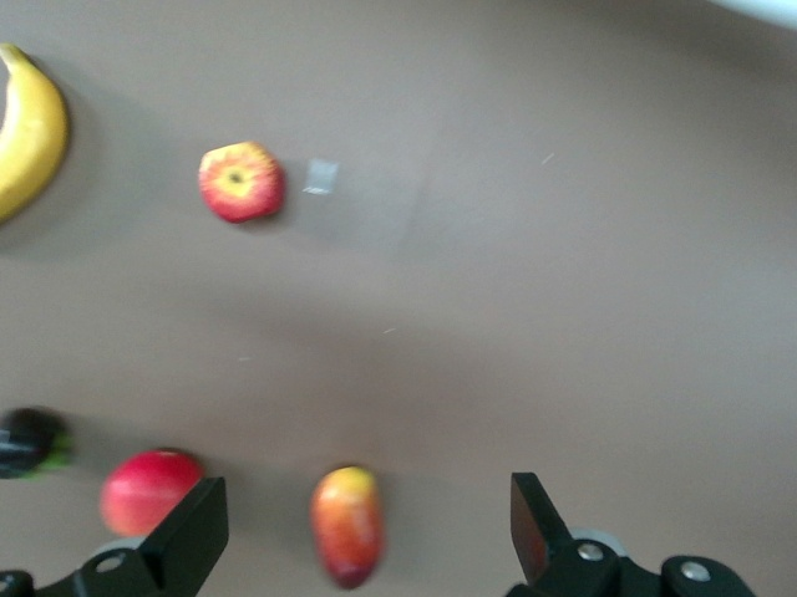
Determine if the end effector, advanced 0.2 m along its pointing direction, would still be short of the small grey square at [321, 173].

yes

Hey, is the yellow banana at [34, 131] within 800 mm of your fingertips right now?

yes

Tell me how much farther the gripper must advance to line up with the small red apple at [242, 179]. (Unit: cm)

24 cm

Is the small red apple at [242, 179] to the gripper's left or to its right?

left

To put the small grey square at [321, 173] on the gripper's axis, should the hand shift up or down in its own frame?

up

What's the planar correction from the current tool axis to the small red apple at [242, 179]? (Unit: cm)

left: 12 cm; up: 14 cm

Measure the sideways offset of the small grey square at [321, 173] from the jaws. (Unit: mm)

left: 66 mm

